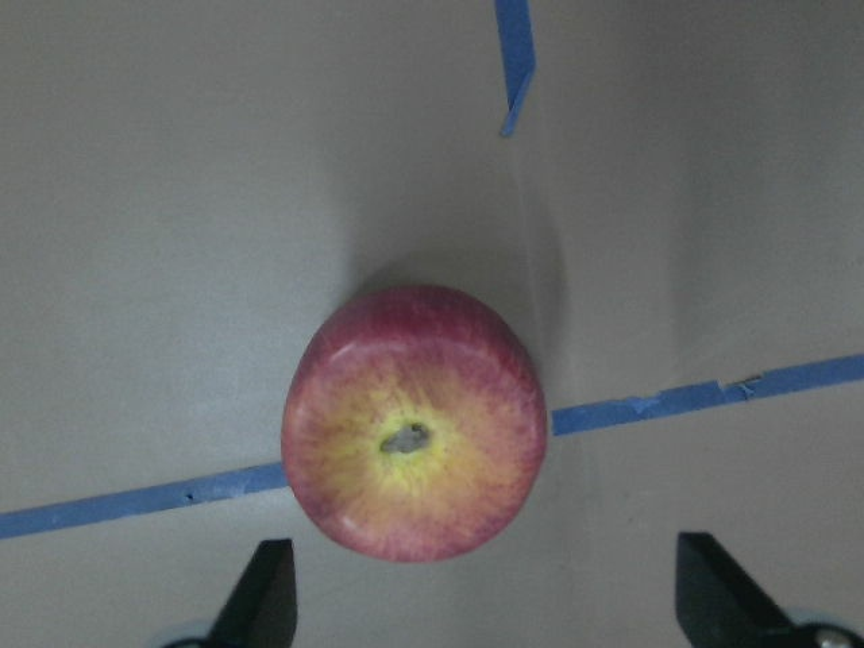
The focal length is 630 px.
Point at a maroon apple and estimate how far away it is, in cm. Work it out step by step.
Pixel: (415, 419)
Opposite edges: (284, 423), (546, 423)
Span in the image = 546 - 284 = 262 px
True span ≈ 6.6 cm
Distance from the camera = focal length · true span / span in the image = 630 · 6.6 / 262 = 15.9 cm
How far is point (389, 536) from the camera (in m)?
0.160
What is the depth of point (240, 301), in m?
0.206
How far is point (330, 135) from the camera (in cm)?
19.4
